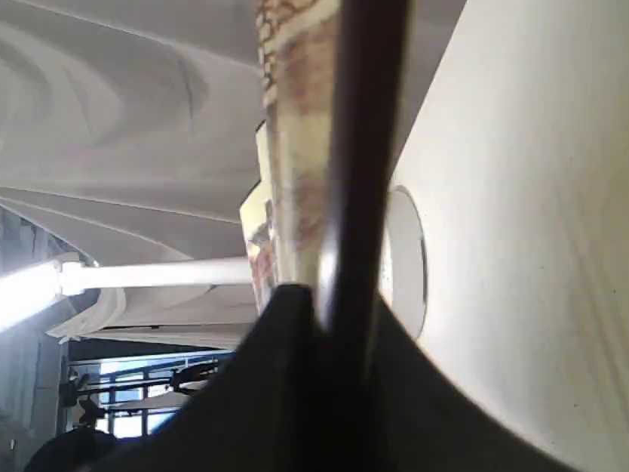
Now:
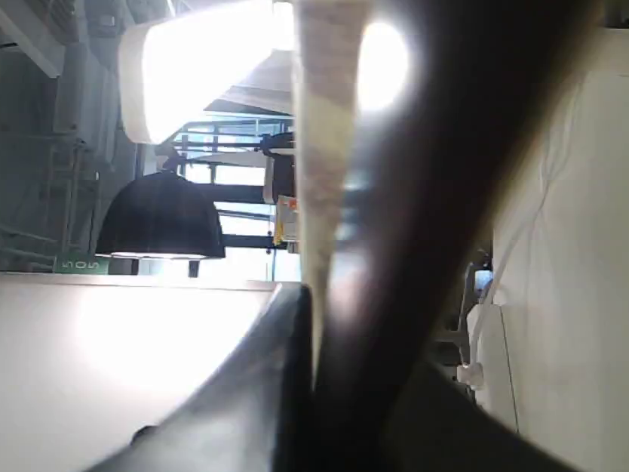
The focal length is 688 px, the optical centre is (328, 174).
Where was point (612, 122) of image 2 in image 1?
hidden
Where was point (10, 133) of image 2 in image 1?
out of view
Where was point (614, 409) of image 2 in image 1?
out of view
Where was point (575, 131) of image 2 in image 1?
hidden
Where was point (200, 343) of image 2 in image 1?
out of view
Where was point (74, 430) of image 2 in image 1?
out of view
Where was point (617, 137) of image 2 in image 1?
hidden
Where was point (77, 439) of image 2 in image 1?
out of view
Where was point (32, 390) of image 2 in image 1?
out of view
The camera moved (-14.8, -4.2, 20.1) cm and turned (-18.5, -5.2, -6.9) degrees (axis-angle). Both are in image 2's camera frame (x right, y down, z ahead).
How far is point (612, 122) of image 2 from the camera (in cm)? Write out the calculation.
Same point in image 1: hidden, so can't triangulate
Depth ≈ 65.9 cm
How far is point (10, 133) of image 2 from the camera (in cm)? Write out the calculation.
Same point in image 1: out of view, so can't triangulate
Depth ≈ 485.6 cm
